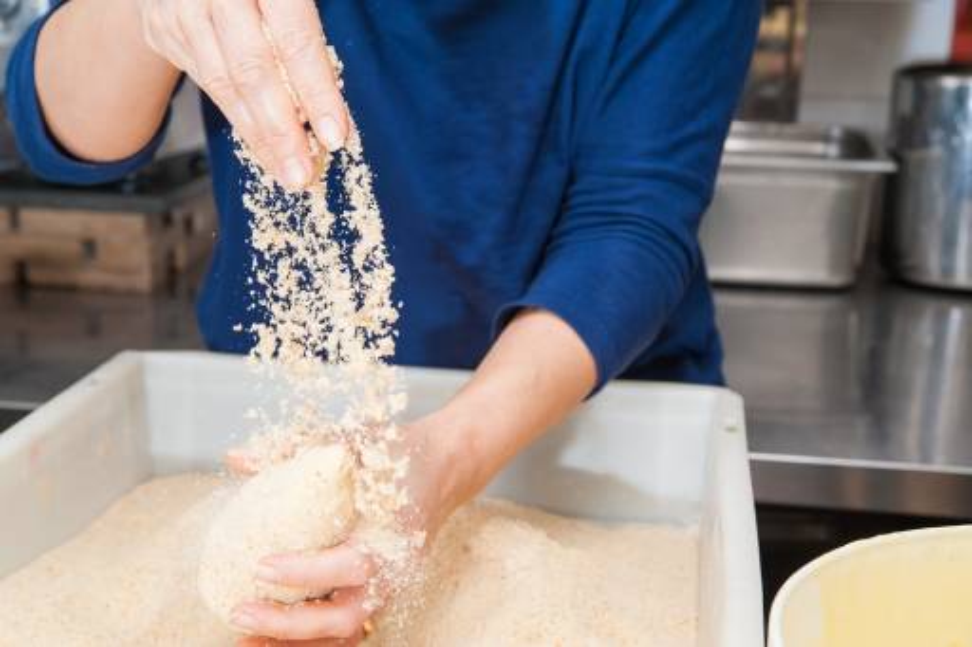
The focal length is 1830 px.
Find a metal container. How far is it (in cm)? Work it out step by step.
Location: (792, 205)
Endpoints: (710, 270), (870, 145)
Span in the image = √((870 − 710)² + (270 − 145)²) = 203 px
Actual span ≈ 24.0 cm
Depth = focal length × actual span ÷ span in the image = 1830 × 24.0 ÷ 203 = 216.4 cm
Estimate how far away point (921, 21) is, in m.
2.381
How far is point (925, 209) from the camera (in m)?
2.173
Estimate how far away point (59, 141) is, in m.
1.401
